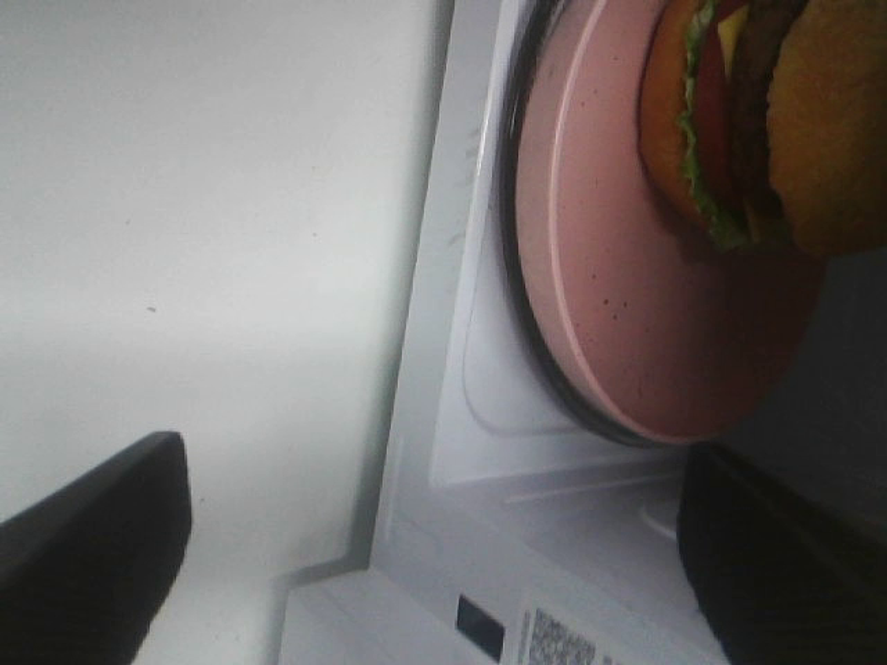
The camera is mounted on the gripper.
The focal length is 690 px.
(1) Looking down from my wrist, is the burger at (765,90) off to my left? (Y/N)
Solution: N
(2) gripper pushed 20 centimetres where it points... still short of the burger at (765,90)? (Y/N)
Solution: N
